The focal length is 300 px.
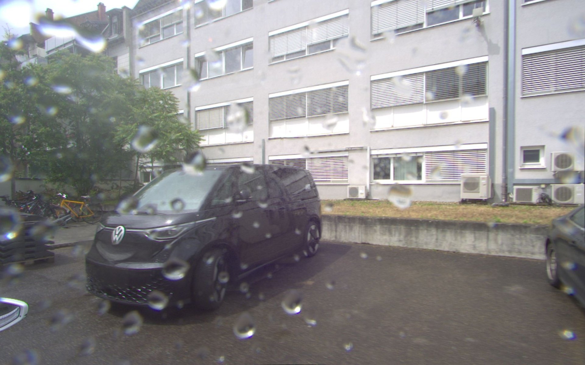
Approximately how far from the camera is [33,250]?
589 cm

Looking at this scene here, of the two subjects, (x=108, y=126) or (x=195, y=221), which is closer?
(x=195, y=221)

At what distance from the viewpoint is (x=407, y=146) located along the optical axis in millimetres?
12195

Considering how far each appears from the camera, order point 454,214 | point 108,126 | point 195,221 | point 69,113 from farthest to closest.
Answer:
point 108,126, point 69,113, point 454,214, point 195,221

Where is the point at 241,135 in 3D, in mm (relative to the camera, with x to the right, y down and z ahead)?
(-2817, -2774, 16483)

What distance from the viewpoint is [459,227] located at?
259 inches

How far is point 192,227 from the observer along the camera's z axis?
3.70m

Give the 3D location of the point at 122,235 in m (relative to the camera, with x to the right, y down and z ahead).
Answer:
(-2.04, 0.55, 3.58)

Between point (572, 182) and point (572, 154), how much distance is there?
95cm

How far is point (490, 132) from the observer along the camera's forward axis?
10.8 meters

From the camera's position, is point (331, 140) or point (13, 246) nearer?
point (13, 246)

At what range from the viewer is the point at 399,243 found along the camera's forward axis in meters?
7.14

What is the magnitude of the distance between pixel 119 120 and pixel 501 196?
638 inches

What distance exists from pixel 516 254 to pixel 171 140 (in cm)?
1300

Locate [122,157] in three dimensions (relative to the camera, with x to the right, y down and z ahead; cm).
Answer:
(-817, -141, 1437)

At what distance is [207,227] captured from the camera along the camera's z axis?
3.61 m

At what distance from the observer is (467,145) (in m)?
11.2

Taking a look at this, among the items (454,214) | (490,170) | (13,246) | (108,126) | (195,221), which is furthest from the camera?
(108,126)

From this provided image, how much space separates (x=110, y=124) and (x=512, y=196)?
18645mm

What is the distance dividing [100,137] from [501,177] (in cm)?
1657

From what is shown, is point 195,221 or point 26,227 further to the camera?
point 26,227

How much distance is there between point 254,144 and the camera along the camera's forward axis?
625 inches

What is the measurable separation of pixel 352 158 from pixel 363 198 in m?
1.82
